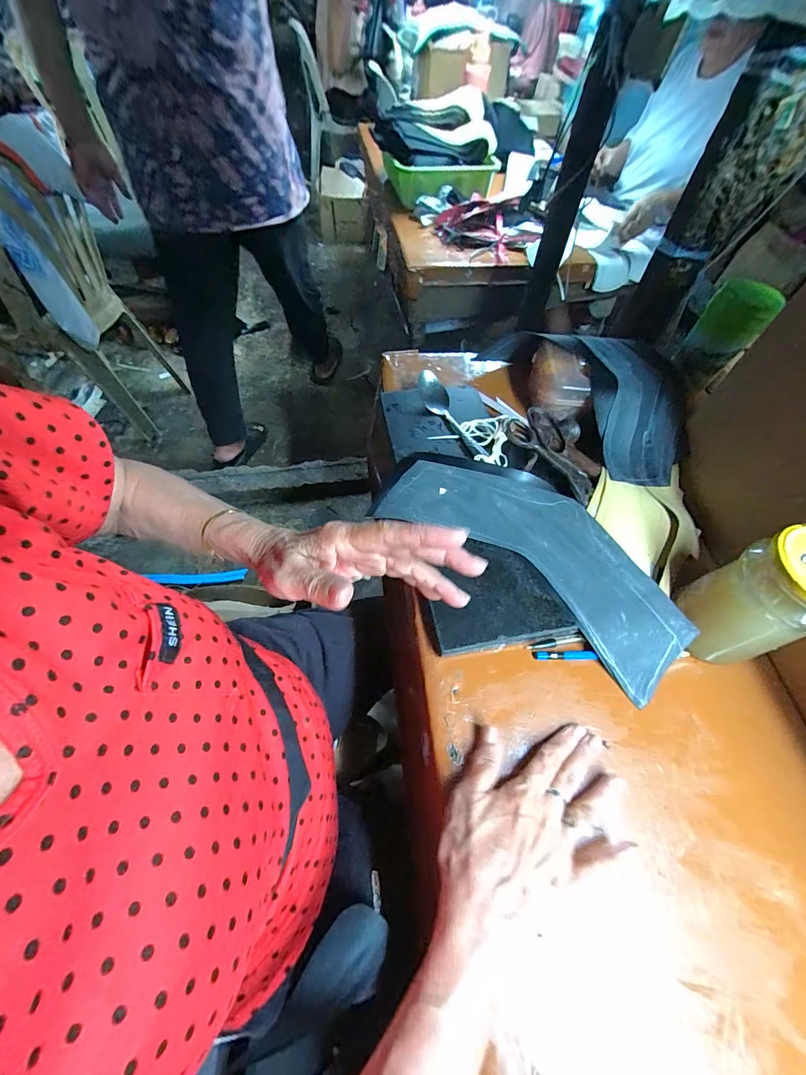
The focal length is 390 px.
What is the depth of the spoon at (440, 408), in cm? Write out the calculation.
Edges: (422, 370), (481, 461)
True size across the view ≈ 12.9 cm
Apparent size = sqrt((481 - 422)^2 + (461 - 370)^2) = 108 px
Depth = focal length * true size / apparent size = 390 * 12.9 / 108 = 46.6 cm
